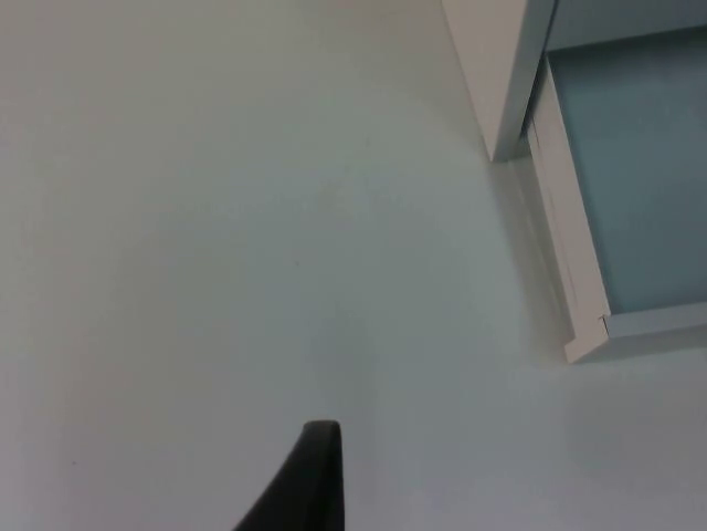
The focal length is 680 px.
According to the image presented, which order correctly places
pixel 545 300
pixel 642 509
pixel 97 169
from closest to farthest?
pixel 642 509
pixel 545 300
pixel 97 169

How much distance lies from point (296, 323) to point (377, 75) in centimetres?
19.8

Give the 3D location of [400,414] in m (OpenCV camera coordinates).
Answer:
(0.024, 0.077, 0.385)

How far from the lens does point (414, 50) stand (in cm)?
50.0

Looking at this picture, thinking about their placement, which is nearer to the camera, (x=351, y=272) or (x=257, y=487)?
(x=257, y=487)

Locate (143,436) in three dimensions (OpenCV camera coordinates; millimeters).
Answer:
(-122, 90, 387)

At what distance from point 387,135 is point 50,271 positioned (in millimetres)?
239

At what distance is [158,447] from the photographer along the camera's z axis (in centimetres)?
38.4

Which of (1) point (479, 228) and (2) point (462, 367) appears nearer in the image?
(2) point (462, 367)

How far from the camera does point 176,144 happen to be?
18.72 inches

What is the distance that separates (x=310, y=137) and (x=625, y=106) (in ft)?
0.665

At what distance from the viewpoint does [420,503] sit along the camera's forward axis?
36.3cm

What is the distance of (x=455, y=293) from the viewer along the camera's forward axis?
41.5 centimetres

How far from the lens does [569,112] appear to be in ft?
1.299

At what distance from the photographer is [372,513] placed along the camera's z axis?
0.363 meters

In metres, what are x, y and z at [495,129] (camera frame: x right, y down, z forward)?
(0.087, -0.094, 0.432)

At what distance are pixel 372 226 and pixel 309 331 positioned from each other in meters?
0.082

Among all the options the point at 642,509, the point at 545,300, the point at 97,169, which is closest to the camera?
the point at 642,509

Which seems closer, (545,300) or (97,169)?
(545,300)

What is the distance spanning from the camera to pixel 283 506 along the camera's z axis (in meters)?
0.088

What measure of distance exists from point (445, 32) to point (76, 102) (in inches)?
10.83

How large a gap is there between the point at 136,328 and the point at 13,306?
8.1cm

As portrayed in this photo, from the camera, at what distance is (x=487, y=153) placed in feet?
1.505
